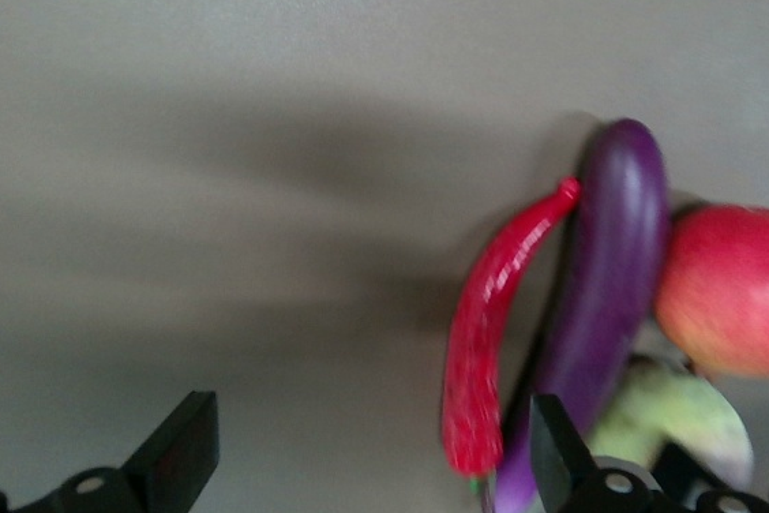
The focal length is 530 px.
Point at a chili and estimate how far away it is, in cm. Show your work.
Pixel: (494, 337)
Endpoints: (453, 468), (531, 204)
Span in pixels = √((531 − 453)² + (468 − 204)²) = 275 px
Real span ≈ 14.5 cm
Distance from the camera = focal length × real span ÷ span in pixels = 530 × 14.5 ÷ 275 = 27.9 cm
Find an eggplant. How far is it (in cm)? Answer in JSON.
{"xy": [603, 296], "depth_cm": 24.0}
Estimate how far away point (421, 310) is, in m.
0.26
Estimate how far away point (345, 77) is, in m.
0.22
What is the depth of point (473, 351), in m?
0.26
